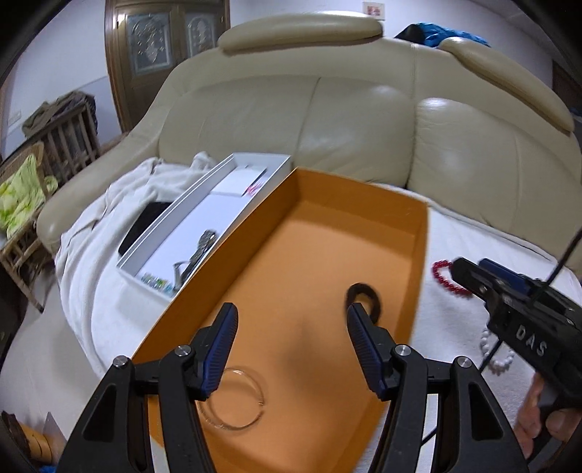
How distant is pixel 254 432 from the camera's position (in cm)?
14.8

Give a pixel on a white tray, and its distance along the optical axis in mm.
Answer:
(203, 203), 375 mm

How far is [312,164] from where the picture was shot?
16.55 inches

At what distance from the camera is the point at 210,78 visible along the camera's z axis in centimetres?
54.5

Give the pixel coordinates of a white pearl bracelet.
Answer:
(496, 354)

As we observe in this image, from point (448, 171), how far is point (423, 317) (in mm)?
310

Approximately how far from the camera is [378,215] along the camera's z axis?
0.995ft

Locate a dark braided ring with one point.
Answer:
(363, 296)

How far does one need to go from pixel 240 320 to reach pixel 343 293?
0.377ft

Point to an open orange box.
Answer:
[418,262]

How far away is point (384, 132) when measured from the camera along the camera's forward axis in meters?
0.378

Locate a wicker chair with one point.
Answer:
[22, 252]

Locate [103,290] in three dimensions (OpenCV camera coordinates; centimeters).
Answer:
(-29.8, 6.4, 25.7)

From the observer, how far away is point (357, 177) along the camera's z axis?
0.408 metres

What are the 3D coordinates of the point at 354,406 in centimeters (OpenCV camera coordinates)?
(5.7, 14.1, 15.9)

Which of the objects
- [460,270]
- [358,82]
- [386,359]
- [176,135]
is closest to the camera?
[386,359]

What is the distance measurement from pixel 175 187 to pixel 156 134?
0.357 meters

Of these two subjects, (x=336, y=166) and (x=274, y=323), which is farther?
(x=336, y=166)

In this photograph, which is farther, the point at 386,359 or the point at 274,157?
the point at 274,157

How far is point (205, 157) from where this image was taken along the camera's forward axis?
0.459 metres

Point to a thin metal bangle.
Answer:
[232,398]

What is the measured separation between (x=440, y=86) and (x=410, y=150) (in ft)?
0.813

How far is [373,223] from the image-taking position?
311 mm
